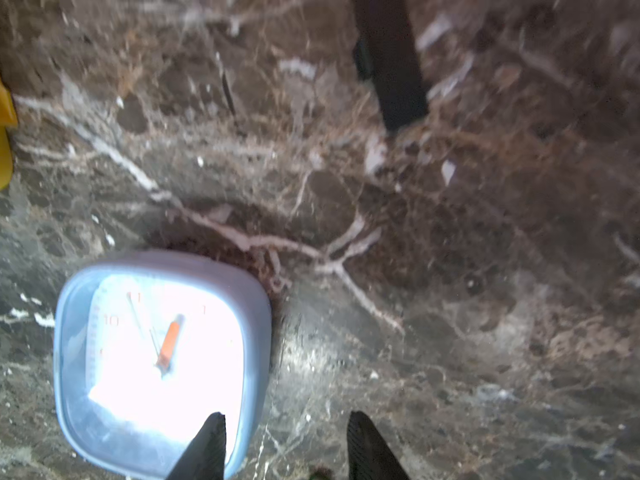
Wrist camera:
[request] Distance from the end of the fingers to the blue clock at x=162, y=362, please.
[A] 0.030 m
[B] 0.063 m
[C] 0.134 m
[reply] B
